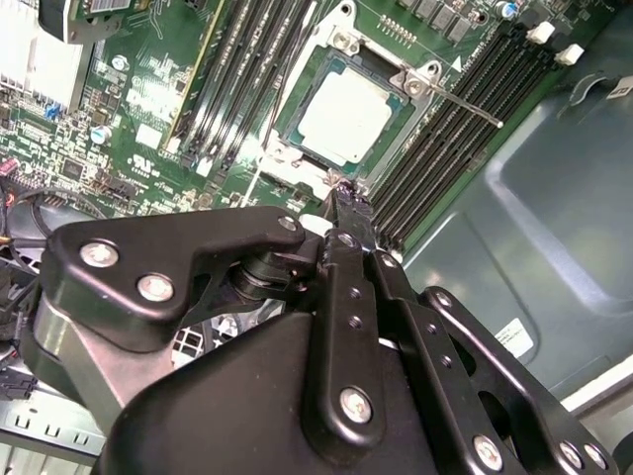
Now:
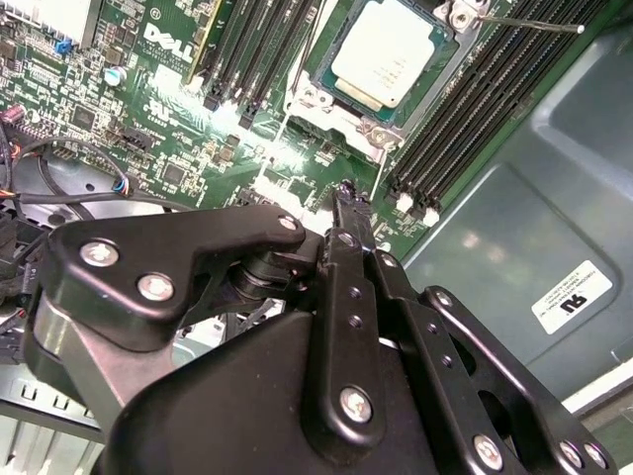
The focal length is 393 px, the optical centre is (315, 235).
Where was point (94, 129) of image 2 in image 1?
[82, 179]
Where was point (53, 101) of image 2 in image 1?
[45, 155]
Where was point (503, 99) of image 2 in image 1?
[459, 154]
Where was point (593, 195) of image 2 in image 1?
[527, 256]
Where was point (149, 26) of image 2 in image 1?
[131, 91]
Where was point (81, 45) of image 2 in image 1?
[69, 108]
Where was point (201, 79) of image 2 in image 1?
[178, 141]
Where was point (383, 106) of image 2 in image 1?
[347, 161]
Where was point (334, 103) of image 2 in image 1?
[302, 158]
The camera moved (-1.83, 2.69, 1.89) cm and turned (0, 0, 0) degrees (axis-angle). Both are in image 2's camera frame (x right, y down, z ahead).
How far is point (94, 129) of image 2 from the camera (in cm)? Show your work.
Same point in image 1: (82, 179)
Lens distortion: small
Without the rotation = (82, 179) rotated by (0, 0, 0) degrees = (82, 179)
Shift in y = 179 - 129 = 50 px
Pixels from centre = 179 - 235 = -56 px
Depth = (focal length * move down - pixels from centre * move ahead) / shift = (393 * 2.69 - (-56) * 1.89) / 50 = (1057.17 - (-105.84)) / 50 = 1163.01 / 50 = 23.3 cm
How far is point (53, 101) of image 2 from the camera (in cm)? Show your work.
Same point in image 1: (45, 155)
Lens distortion: small
Without the rotation = (45, 155) rotated by (0, 0, 0) degrees = (45, 155)
Shift in y = 155 - 101 = 54 px
Pixels from centre = 155 - 235 = -80 px
Depth = (focal length * move down - pixels from centre * move ahead) / shift = (393 * 2.69 - (-80) * 1.89) / 54 = (1057.17 - (-151.2)) / 54 = 1208.37 / 54 = 22.4 cm
